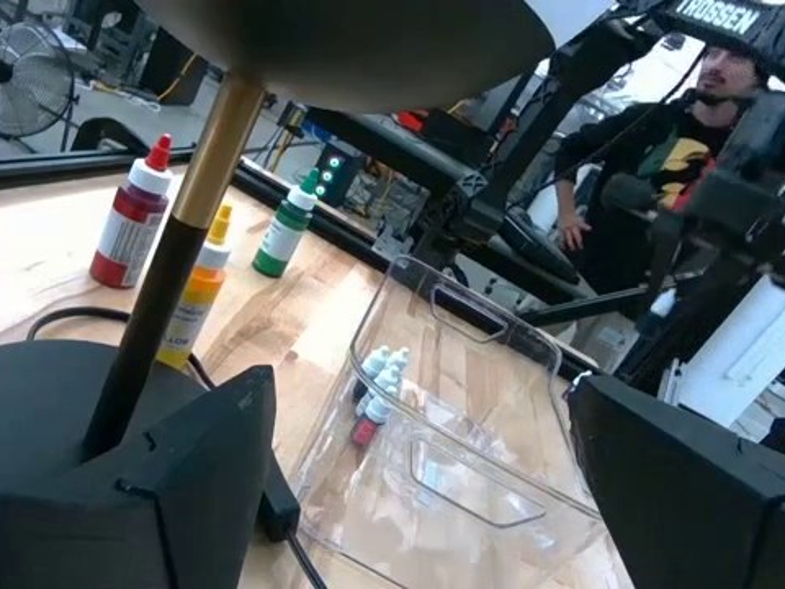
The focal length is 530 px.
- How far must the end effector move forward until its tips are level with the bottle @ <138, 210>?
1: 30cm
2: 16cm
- 1: 30cm
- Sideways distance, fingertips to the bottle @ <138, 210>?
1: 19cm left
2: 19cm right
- 1: 19cm left
